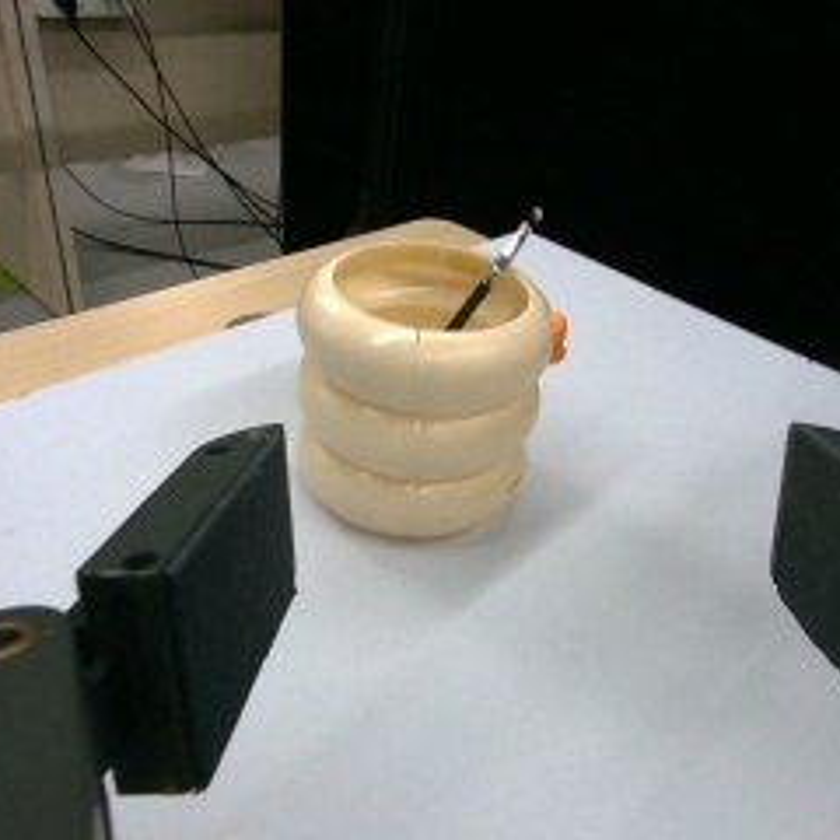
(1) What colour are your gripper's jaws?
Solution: My gripper's jaws are black.
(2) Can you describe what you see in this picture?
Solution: A cream-coloured container with stacked rounded rings stands on a pale surface between my gripper jaws, with a thin dark and silver tool sticking out of it and some loose cables in the background.
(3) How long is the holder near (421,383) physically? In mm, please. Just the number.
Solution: 130
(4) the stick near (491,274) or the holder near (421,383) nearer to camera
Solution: holder
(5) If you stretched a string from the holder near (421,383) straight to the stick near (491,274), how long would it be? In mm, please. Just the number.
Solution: 77
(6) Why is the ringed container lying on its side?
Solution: It isn't; it's standing upright.
